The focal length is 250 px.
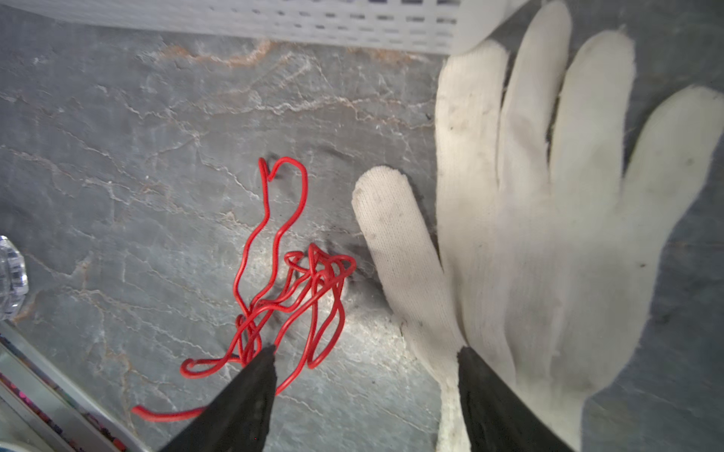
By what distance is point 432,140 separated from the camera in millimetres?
134

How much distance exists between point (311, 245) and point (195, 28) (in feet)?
0.458

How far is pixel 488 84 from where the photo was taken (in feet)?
0.367

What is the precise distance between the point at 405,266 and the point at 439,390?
0.220 ft

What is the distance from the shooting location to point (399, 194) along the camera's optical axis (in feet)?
0.436

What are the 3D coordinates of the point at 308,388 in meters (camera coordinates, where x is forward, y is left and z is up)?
(0.155, 0.035, -0.098)

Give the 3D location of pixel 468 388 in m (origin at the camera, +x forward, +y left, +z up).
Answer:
(0.074, -0.030, -0.047)

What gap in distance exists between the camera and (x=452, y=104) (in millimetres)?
123

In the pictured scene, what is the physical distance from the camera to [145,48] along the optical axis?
0.170 metres

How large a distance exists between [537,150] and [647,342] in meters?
0.099

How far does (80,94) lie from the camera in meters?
0.184

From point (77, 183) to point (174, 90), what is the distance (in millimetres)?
105

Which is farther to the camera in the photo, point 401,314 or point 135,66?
point 135,66

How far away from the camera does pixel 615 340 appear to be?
0.115m

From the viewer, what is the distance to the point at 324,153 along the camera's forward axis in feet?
0.481

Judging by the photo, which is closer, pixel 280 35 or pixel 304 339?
pixel 280 35

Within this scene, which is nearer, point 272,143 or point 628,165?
point 628,165

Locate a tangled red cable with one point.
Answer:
(289, 281)

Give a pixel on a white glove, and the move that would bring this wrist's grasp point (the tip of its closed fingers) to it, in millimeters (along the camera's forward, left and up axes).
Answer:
[549, 234], offset (21, -84, 43)
